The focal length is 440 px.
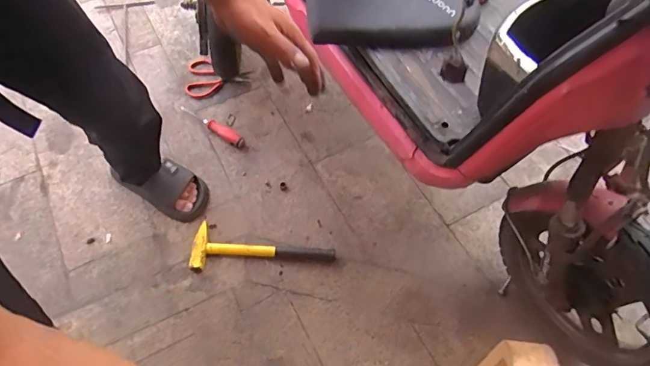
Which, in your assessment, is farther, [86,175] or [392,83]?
[86,175]

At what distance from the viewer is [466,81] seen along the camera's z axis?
78.9 cm

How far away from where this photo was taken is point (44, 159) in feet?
3.532

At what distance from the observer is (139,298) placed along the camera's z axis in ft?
2.986

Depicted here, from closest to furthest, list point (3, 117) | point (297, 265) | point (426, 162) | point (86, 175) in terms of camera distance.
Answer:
point (3, 117) → point (426, 162) → point (297, 265) → point (86, 175)

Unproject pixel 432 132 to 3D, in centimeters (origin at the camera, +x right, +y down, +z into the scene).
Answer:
(17.7, -8.4, 72.7)

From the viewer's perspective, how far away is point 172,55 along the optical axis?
123.7 cm

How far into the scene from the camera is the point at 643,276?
62.6cm

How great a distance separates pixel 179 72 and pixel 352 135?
0.508 metres

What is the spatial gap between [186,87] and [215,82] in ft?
0.252

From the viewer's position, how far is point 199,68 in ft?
3.973

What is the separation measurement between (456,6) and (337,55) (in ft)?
0.752

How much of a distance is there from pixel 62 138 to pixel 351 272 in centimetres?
78.6

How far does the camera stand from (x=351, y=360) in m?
0.868

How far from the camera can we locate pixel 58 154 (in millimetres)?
1081

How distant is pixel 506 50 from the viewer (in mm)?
526

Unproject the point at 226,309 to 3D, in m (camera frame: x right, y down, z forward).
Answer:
(-0.203, 0.260, 0.910)

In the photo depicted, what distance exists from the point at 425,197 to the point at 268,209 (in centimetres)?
37.0

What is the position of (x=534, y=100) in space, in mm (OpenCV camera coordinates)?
(253, -100, 535)

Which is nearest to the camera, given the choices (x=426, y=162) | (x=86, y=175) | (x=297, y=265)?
(x=426, y=162)

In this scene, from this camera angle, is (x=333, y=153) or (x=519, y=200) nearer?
(x=519, y=200)

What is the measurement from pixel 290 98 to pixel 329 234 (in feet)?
1.322

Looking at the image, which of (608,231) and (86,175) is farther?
(86,175)
